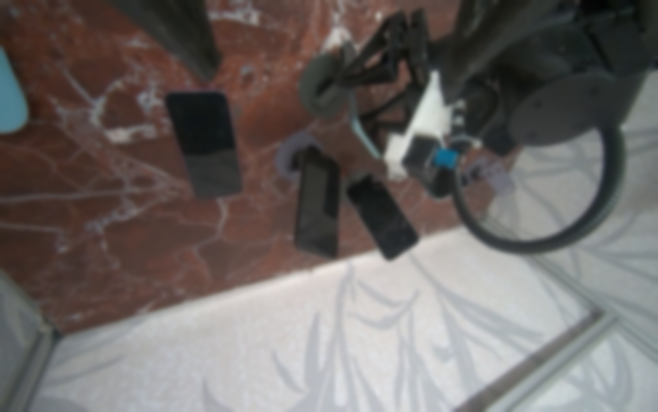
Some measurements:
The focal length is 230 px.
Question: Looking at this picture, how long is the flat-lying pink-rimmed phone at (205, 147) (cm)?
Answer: 14.4 centimeters

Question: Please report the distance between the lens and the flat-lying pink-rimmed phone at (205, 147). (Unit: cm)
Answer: 32.2 centimeters

